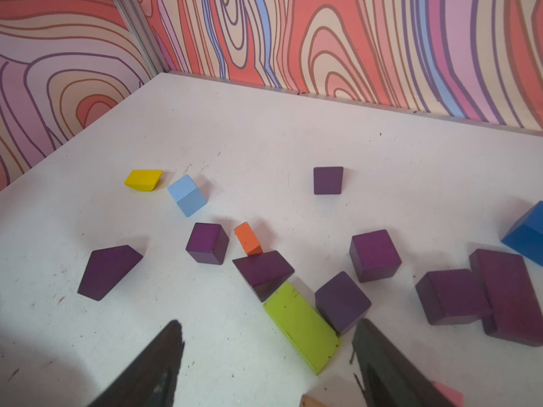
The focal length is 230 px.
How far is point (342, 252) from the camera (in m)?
0.225
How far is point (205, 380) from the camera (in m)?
0.187
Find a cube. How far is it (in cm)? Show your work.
Pixel: (343, 304)
Opposite edges: (324, 318), (359, 287)
Span in pixels = √((359 - 324)² + (318 - 287)²) = 47 px
Actual span ≈ 3.4 cm
Depth = focal length · actual span / span in pixels = 230 · 3.4 / 47 = 16.6 cm
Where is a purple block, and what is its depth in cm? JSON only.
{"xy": [516, 321], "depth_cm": 15.8}
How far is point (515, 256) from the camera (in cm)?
18.0
